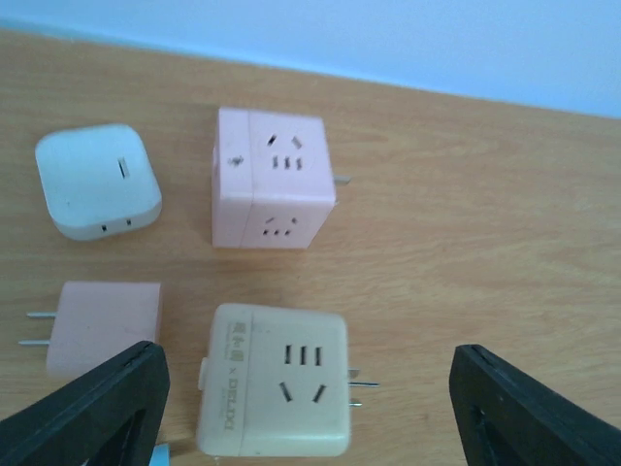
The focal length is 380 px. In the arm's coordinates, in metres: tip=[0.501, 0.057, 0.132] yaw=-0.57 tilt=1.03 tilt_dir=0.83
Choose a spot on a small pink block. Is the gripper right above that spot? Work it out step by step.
Small pink block: pixel (104, 317)
Spot straight below the gripper: (267, 397)
Gap right in the picture ≈ -0.070 m
Gap up in the picture ≈ 0.032 m
Picture right, in the arm's axes = (cos(yaw), sin(yaw)) = (cos(-0.57), sin(-0.57)) = (0.842, -0.540)
Picture up, in the arm's axes = (-sin(yaw), cos(yaw)) = (0.540, 0.842)
Move = gap right × picture right + gap up × picture up = -0.070 × (0.842, -0.540) + 0.032 × (0.540, 0.842) = (-0.042, 0.065) m
Target = tip + move = (0.501, 0.057) + (-0.042, 0.065) = (0.459, 0.122) m
Length of the move = √((-0.042)² + 0.065²) = 0.077 m
Lined up (within 0.02 m)? 0.077 ≥ 0.02, so no
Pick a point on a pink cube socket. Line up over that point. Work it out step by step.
Pink cube socket: pixel (273, 179)
Spot straight below the gripper: (267, 397)
Gap right in the picture ≈ -0.006 m
Gap up in the picture ≈ 0.100 m
Picture right, in the arm's axes = (cos(yaw), sin(yaw)) = (cos(-0.57), sin(-0.57)) = (0.842, -0.540)
Picture up, in the arm's axes = (-sin(yaw), cos(yaw)) = (0.540, 0.842)
Move = gap right × picture right + gap up × picture up = -0.006 × (0.842, -0.540) + 0.100 × (0.540, 0.842) = (0.049, 0.087) m
Target = tip + move = (0.501, 0.057) + (0.049, 0.087) = (0.550, 0.144) m
Length of the move = √(0.049² + 0.087²) = 0.100 m
Lined up before moving (within 0.02 m)? 0.100 ≥ 0.02, so no
